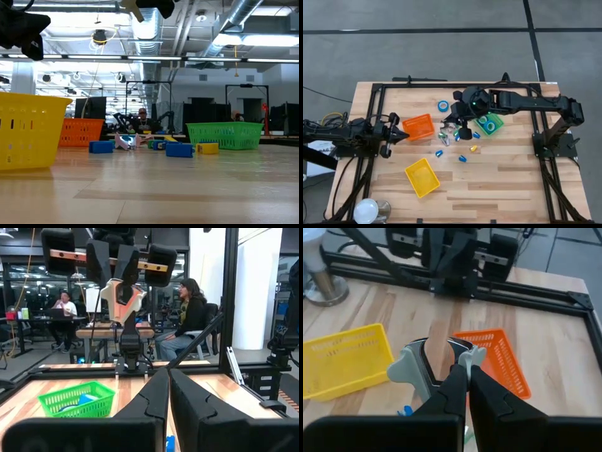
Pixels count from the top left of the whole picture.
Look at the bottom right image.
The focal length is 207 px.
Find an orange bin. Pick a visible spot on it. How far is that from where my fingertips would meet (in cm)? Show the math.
Where the fingertips would meet: pixel (467, 373), depth ~ 10.9 cm
Orange bin: pixel (494, 360), depth ~ 45.1 cm
Ahead = object depth - fingertip depth = 45.1 - 10.9 = 34.2 cm
Right of the fingertips ~ 9.3 cm
Down from the fingertips ~ 3.0 cm
Straight-line distance = sqrt(ahead**2 + right**2 + down**2) = sqrt(34.2**2 + 9.3**2 + 3.0**2) = 35.6 cm
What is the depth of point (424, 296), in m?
0.551
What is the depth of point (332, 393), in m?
0.344
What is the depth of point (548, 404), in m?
0.407
